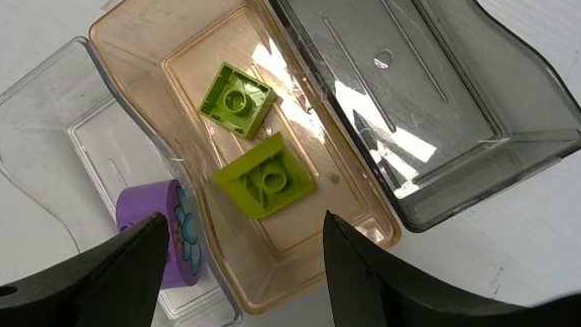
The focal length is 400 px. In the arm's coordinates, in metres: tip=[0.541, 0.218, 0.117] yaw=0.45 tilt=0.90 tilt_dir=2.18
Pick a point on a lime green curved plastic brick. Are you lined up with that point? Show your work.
Lime green curved plastic brick: at (266, 178)
Going straight down, the gripper lands at: (276, 207)
Error right in the picture ≈ -0.005 m
Error up in the picture ≈ 0.017 m
Picture right, in the arm's axes = (cos(yaw), sin(yaw)) = (cos(0.45), sin(0.45)) = (0.900, 0.435)
Picture up, in the arm's axes = (-sin(yaw), cos(yaw)) = (-0.435, 0.900)
Move = error right × picture right + error up × picture up = -0.005 × (0.900, 0.435) + 0.017 × (-0.435, 0.900) = (-0.012, 0.013) m
Target = tip + move = (0.541, 0.218) + (-0.012, 0.013) = (0.529, 0.231) m
Distance to move = √((-0.012)² + 0.013²) = 0.018 m
Lined up (within 0.02 m)? 0.018 < 0.02, so yes
